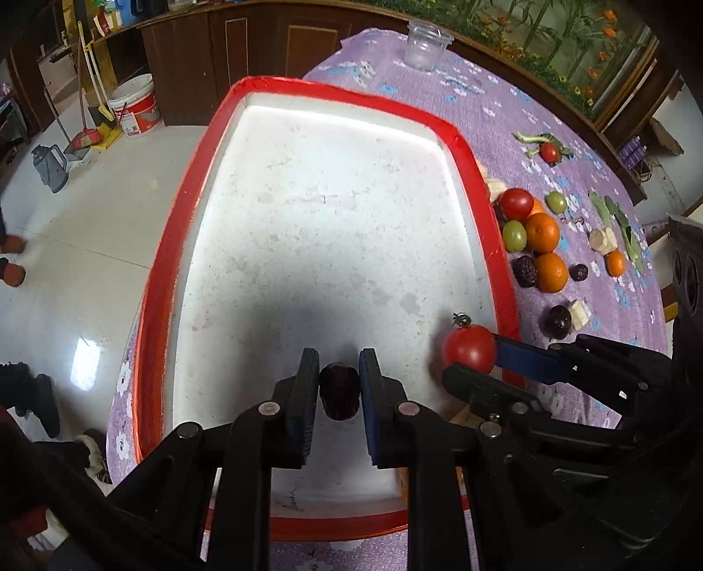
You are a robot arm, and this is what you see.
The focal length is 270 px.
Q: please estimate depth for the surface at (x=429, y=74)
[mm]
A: 331
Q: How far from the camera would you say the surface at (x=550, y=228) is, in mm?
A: 168
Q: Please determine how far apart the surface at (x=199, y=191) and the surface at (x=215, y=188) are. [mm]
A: 20
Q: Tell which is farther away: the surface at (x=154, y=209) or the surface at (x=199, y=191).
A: surface at (x=154, y=209)
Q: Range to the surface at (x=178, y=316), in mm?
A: 128
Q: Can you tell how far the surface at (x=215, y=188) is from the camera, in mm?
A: 160
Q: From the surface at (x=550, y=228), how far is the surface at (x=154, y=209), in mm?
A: 1344
